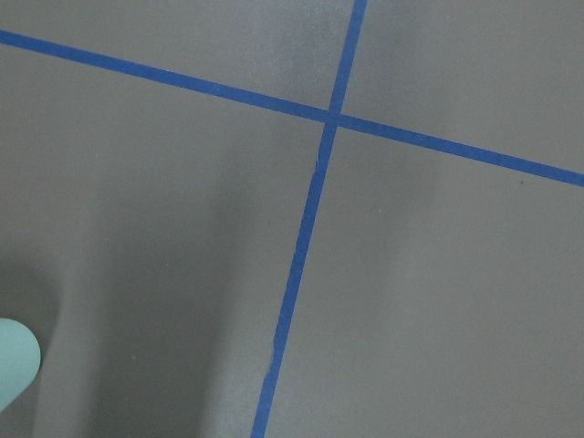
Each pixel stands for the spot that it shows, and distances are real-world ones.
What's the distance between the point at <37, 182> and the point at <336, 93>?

239 millimetres

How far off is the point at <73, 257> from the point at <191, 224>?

91 millimetres

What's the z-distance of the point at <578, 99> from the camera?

346 millimetres

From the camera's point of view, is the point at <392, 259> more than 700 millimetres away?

no

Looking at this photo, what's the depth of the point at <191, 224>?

324 millimetres

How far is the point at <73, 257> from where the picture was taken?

317 millimetres

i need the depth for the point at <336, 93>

335 millimetres

